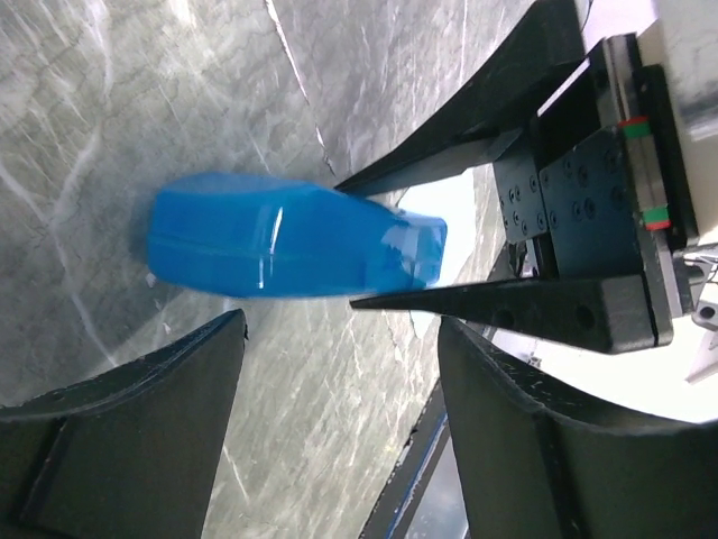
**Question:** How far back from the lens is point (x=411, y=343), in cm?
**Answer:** 36.4 cm

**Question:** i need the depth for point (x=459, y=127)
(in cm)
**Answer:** 15.3 cm

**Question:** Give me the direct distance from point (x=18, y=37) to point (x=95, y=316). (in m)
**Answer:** 0.077 m

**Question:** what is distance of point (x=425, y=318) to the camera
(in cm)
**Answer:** 37.7 cm

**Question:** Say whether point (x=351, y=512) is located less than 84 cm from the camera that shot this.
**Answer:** Yes

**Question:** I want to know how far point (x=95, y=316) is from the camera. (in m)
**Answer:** 0.137 m

